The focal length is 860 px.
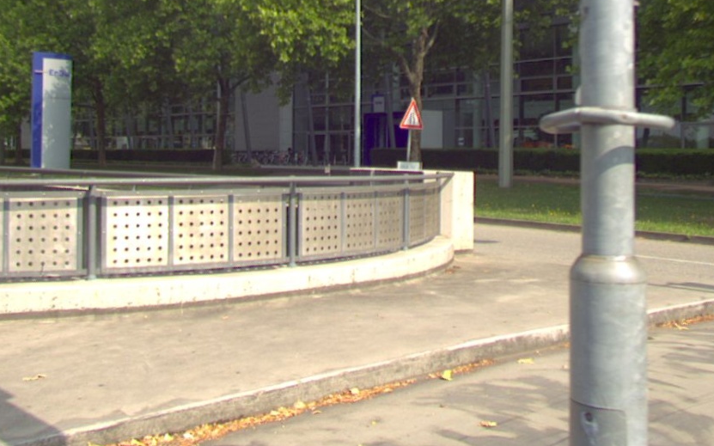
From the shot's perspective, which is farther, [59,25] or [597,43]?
[597,43]

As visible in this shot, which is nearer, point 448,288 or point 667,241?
point 448,288

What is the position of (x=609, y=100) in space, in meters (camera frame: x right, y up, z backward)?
(16.26, 7.77, -55.74)

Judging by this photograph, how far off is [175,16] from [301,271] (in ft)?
104

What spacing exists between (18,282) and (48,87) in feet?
138

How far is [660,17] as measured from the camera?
2263 cm

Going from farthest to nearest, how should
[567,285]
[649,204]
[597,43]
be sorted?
[597,43]
[649,204]
[567,285]

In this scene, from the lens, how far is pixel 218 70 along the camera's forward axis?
109 ft

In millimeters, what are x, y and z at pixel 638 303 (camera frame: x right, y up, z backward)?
(2778, -755, -8782)

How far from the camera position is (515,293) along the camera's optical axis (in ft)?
24.4

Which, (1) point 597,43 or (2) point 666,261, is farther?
(1) point 597,43

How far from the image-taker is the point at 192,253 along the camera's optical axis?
220 inches

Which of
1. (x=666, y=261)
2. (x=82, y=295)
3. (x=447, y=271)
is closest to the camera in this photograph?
(x=82, y=295)

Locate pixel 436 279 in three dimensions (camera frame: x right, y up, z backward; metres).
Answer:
(0.60, -0.41, -6.70)

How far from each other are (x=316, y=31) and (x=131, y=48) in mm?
15069

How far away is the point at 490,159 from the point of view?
39.4m

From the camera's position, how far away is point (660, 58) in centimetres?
2147

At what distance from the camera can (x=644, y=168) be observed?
33390mm

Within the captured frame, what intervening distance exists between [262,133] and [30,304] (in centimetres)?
5869

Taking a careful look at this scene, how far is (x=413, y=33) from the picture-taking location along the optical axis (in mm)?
33610

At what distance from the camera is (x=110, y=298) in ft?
17.9

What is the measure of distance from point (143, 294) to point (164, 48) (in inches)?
1210

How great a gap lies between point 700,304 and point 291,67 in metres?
24.2
